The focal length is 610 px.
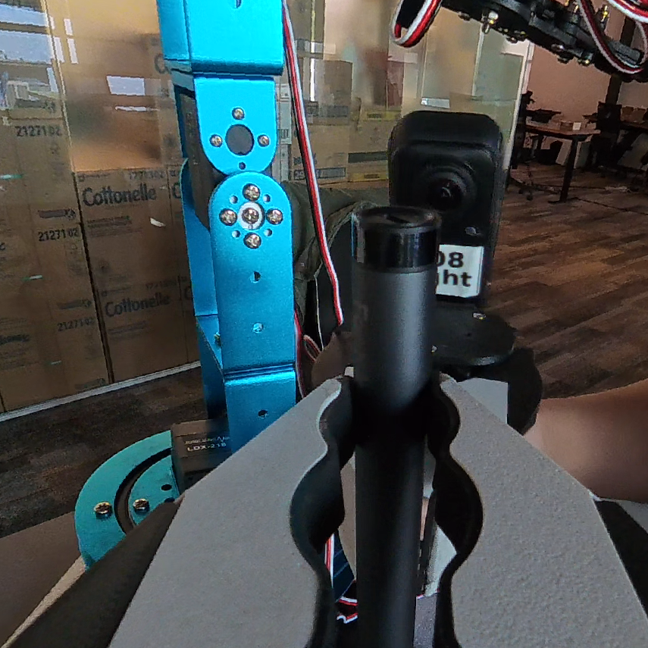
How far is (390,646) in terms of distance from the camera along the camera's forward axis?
150 millimetres

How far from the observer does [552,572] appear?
0.242 ft

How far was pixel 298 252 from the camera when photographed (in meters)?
1.757

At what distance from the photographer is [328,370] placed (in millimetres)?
250

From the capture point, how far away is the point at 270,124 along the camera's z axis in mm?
199

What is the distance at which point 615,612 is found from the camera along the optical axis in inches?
2.63
